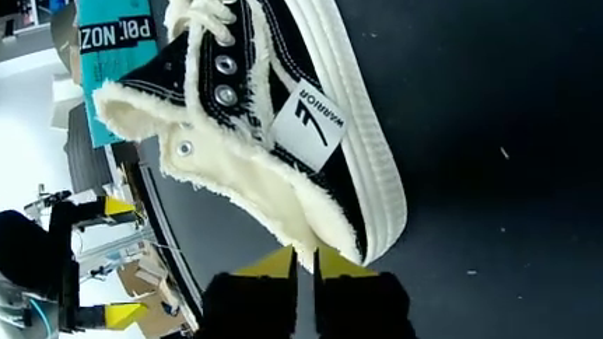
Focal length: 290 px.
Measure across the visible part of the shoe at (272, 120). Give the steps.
Physical size ≈ 14.1 cm
Endpoints: (222, 195), (342, 17)
Size in pixels = √((342 - 222)² + (195 - 17)²) = 215 px
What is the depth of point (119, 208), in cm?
22.8
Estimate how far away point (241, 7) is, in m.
0.160
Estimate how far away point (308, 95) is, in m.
0.150
